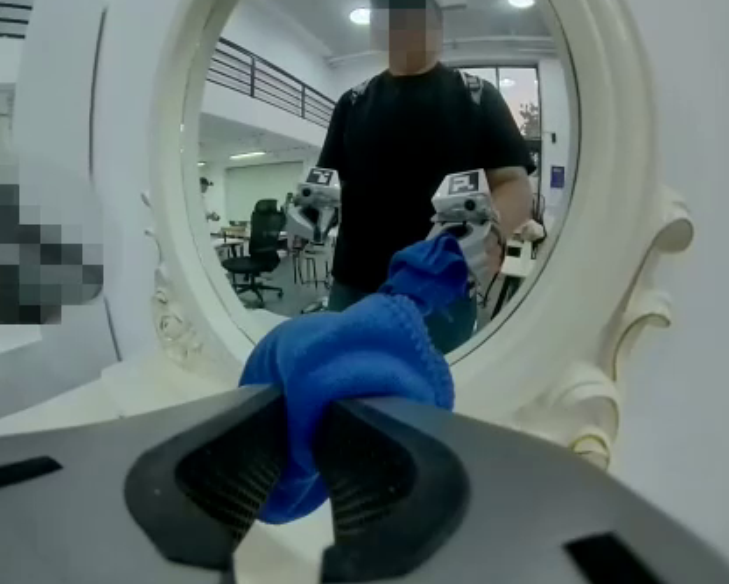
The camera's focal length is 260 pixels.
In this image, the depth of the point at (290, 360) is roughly 99mm.
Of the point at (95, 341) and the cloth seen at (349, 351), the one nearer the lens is the cloth seen at (349, 351).
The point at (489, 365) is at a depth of 213mm.
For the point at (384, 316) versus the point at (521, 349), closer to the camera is the point at (384, 316).
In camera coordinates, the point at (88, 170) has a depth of 491mm.
